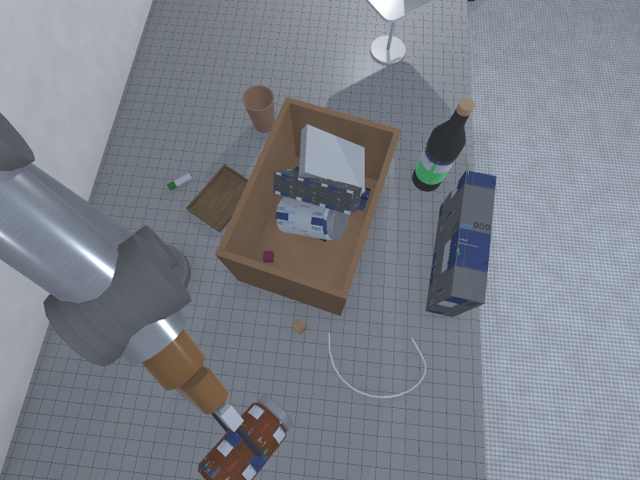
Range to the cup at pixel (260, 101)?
103.8 cm.
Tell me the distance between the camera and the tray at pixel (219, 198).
100.5 cm.
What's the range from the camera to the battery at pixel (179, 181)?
100.5 cm.
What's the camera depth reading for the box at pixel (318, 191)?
75.7 cm.
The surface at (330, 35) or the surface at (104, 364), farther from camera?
The surface at (330, 35).
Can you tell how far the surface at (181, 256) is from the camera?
92.1 cm.
